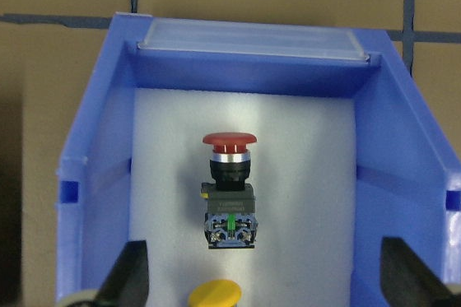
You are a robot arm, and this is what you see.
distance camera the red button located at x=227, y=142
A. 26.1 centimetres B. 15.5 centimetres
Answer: A.
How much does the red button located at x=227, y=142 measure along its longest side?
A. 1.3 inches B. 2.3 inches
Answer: A.
